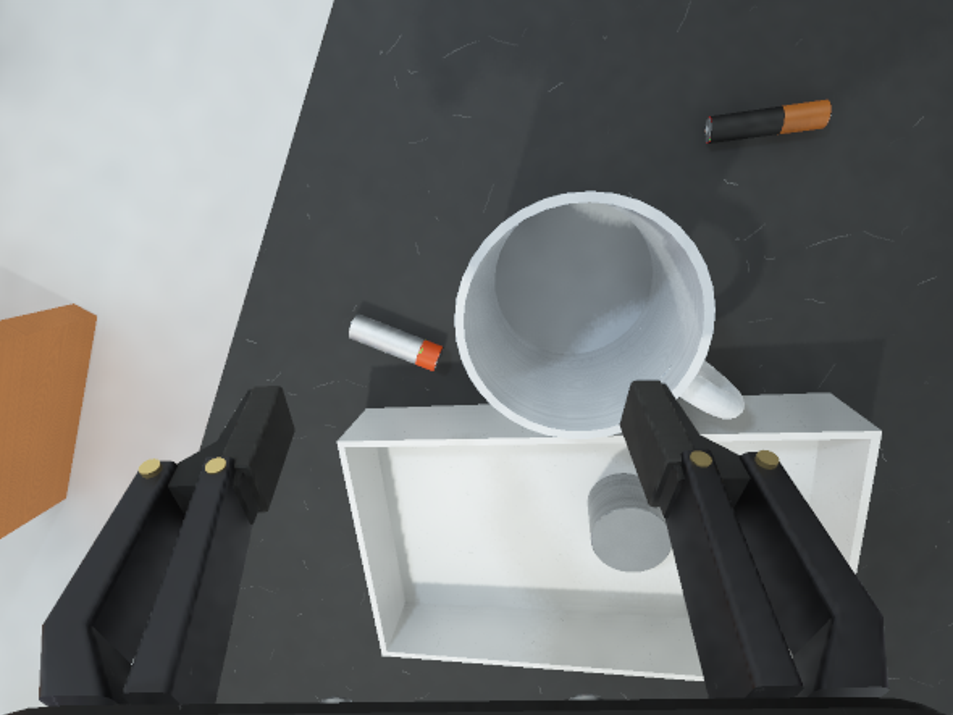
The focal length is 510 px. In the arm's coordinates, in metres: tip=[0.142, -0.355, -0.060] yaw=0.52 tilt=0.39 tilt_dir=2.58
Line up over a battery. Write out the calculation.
Battery: pixel (394, 342)
Going straight down, the gripper lands at: (474, 369)
Offset right in the image ≈ -0.055 m
Offset up in the image ≈ -0.016 m (as if seen from straight overhead; perspective puts the point's pixel above the landing spot)
Image right, in the arm's axes = (cos(yaw), sin(yaw)) = (cos(0.52), sin(0.52)) = (0.868, 0.497)
Image up, in the arm's axes = (-sin(yaw), cos(yaw)) = (-0.497, 0.868)
Move = offset right × image right + offset up × image up = -0.055 × (0.868, 0.497) + (-0.016) × (-0.497, 0.868) = (-0.040, -0.041) m
Goal = tip + move = (0.142, -0.355) + (-0.040, -0.041) = (0.102, -0.396) m
Length of the move = √((-0.040)² + (-0.041)²) = 0.057 m
Lined up before the move (within 0.02 m)? 0.057 ≥ 0.02, so no
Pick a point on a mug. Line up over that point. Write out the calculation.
Mug: pixel (588, 315)
Going straight down, the gripper lands at: (474, 369)
Offset right in the image ≈ 0.043 m
Offset up in the image ≈ -0.001 m
Image right, in the arm's axes = (cos(yaw), sin(yaw)) = (cos(0.52), sin(0.52)) = (0.868, 0.497)
Image up, in the arm's axes = (-sin(yaw), cos(yaw)) = (-0.497, 0.868)
Move = offset right × image right + offset up × image up = 0.043 × (0.868, 0.497) + (-0.001) × (-0.497, 0.868) = (0.038, 0.021) m
Goal = tip + move = (0.142, -0.355) + (0.038, 0.021) = (0.180, -0.334) m
Length of the move = √(0.038² + 0.021²) = 0.043 m
Lined up before the move (within 0.02 m)? 0.043 ≥ 0.02, so no
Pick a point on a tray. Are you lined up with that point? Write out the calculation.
Tray: pixel (524, 539)
Going straight down, the gripper lands at: (474, 369)
Offset right in the image ≈ 0.016 m
Offset up in the image ≈ -0.141 m
Image right, in the arm's axes = (cos(yaw), sin(yaw)) = (cos(0.52), sin(0.52)) = (0.868, 0.497)
Image up, in the arm's axes = (-sin(yaw), cos(yaw)) = (-0.497, 0.868)
Move = offset right × image right + offset up × image up = 0.016 × (0.868, 0.497) + (-0.141) × (-0.497, 0.868) = (0.084, -0.114) m
Goal = tip + move = (0.142, -0.355) + (0.084, -0.114) = (0.226, -0.469) m
Length of the move = √(0.084² + (-0.114)²) = 0.142 m
Lined up (within 0.02 m)? 0.142 ≥ 0.02, so no
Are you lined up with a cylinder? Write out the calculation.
Cylinder: pixel (625, 525)
Going straight down, the gripper lands at: (474, 369)
Offset right in the image ≈ 0.067 m
Offset up in the image ≈ -0.099 m
Image right, in the arm's axes = (cos(yaw), sin(yaw)) = (cos(0.52), sin(0.52)) = (0.868, 0.497)
Image up, in the arm's axes = (-sin(yaw), cos(yaw)) = (-0.497, 0.868)
Move = offset right × image right + offset up × image up = 0.067 × (0.868, 0.497) + (-0.099) × (-0.497, 0.868) = (0.107, -0.053) m
Goal = tip + move = (0.142, -0.355) + (0.107, -0.053) = (0.249, -0.408) m
Length of the move = √(0.107² + (-0.053)²) = 0.119 m
Lined up (within 0.02 m)? 0.119 ≥ 0.02, so no
